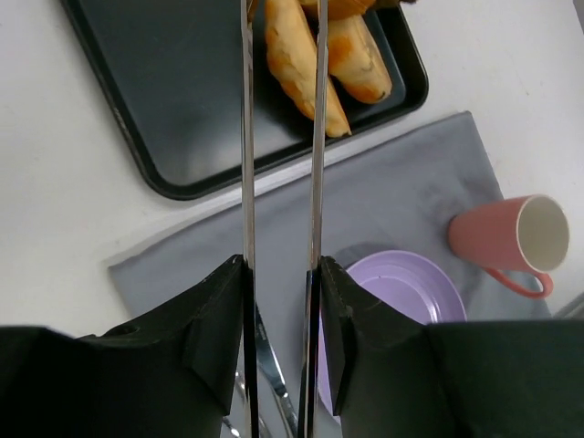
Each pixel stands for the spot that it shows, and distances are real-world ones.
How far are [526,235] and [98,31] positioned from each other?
18.99 inches

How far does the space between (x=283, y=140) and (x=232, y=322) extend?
279mm

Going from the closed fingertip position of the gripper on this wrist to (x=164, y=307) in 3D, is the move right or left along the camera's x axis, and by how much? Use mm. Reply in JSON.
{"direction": "left", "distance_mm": 28}

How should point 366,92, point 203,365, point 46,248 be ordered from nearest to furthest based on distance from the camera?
point 203,365, point 46,248, point 366,92

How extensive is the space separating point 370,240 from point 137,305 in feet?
0.804

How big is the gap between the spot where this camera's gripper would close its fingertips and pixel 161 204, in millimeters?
213

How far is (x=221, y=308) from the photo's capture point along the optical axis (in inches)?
4.04

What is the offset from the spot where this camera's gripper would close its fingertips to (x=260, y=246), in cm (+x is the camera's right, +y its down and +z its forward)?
(-2.8, 0.6, 20.2)

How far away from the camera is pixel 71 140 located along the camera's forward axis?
0.302 metres

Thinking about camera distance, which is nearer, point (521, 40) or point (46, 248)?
point (46, 248)

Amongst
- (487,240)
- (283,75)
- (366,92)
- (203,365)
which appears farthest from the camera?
(487,240)

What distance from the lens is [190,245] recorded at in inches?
12.74

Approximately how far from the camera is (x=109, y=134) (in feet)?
1.027

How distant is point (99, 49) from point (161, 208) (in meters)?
0.149

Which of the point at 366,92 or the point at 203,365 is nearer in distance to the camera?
the point at 203,365

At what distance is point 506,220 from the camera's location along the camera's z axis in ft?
1.181

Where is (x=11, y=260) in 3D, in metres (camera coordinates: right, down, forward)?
(-0.226, 0.029, 0.282)

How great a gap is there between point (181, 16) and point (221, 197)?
180 mm

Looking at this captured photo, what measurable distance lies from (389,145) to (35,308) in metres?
0.377

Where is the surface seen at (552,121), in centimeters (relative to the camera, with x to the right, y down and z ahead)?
(38.8, -15.4, 53.2)

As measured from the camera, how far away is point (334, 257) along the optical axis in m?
0.384

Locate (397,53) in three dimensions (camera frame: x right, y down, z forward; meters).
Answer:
(0.124, -0.206, 0.428)

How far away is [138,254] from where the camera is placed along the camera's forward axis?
307mm

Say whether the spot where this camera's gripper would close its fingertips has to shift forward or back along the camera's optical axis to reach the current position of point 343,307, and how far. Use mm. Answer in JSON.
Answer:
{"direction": "back", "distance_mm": 60}

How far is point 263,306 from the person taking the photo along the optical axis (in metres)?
0.352

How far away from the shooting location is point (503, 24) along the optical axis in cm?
50.6

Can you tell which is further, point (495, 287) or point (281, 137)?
point (495, 287)
